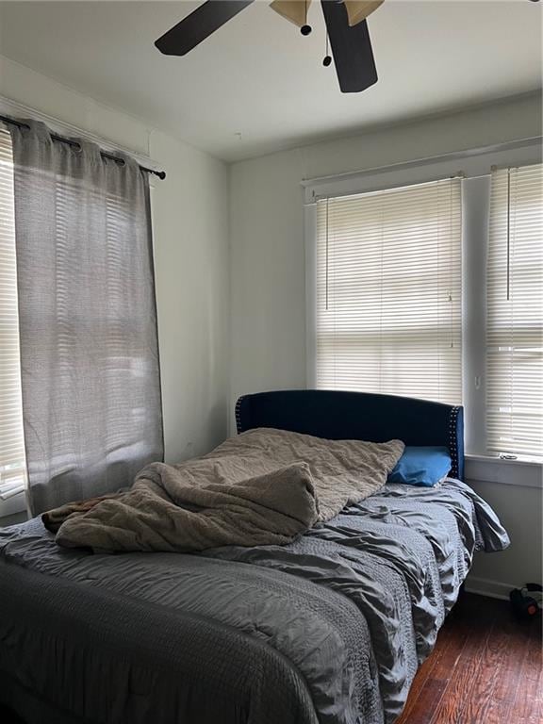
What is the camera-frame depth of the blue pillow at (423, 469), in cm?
274.8
